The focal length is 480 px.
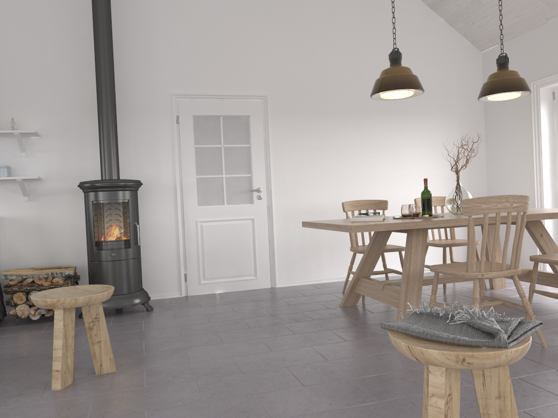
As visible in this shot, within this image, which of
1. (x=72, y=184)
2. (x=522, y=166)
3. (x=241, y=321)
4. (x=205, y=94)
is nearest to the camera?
(x=241, y=321)

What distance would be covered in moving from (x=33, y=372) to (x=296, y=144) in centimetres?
338

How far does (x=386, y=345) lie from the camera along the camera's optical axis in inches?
118

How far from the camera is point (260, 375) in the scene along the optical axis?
2.58m

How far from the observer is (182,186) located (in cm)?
494

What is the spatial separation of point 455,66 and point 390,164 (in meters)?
1.49

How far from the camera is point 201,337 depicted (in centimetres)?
339

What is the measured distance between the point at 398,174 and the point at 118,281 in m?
3.29

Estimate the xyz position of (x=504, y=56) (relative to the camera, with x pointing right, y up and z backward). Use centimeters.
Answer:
(186, 126, -399)

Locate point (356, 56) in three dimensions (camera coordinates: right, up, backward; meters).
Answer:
(0.88, 1.72, -5.47)

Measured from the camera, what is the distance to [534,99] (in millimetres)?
5192

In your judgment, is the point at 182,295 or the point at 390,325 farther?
the point at 182,295

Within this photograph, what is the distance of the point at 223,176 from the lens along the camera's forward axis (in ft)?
16.6

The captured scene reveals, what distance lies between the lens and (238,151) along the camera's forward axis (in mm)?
5118

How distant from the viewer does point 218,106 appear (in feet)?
16.5

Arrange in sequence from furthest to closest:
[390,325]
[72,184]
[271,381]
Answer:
[72,184] → [271,381] → [390,325]

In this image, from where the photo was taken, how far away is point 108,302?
413cm

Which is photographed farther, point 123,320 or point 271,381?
point 123,320

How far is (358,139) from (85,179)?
292cm

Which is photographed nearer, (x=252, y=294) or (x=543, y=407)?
(x=543, y=407)

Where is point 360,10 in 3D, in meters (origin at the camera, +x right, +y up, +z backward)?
(0.92, 2.26, -5.47)

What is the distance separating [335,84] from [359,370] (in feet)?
11.8

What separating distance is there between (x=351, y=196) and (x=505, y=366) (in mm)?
3998
